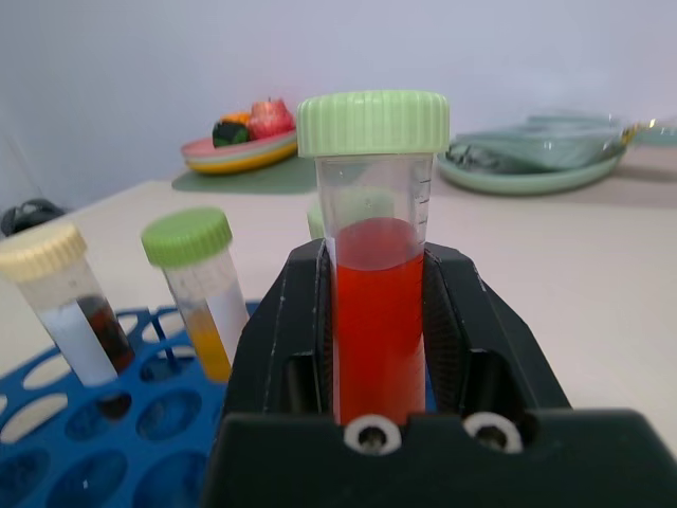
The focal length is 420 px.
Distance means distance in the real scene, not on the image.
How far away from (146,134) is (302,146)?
35.35 inches

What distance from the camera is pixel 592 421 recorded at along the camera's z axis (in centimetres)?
5.6

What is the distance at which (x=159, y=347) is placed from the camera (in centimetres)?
20.9

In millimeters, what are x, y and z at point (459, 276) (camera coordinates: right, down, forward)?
(25, 5, 83)

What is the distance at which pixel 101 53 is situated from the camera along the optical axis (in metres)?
0.812

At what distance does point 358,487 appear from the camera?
5.0 cm

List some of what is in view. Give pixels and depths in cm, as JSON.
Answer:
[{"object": "green cap", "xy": [373, 125], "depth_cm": 7.6}]

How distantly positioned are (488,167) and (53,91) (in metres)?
0.980

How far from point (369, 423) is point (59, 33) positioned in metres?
1.067

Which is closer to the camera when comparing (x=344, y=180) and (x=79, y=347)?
(x=344, y=180)

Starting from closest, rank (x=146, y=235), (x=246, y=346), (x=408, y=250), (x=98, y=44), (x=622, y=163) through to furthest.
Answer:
(x=246, y=346) < (x=408, y=250) < (x=146, y=235) < (x=622, y=163) < (x=98, y=44)

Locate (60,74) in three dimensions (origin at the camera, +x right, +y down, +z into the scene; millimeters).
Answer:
(-590, -388, 894)

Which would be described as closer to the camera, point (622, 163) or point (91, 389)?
point (91, 389)

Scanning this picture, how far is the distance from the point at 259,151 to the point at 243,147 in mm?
24

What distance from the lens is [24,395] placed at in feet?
0.645

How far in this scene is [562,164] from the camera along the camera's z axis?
388 mm

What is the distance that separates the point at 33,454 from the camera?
161 millimetres

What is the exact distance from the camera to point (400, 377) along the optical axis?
99mm
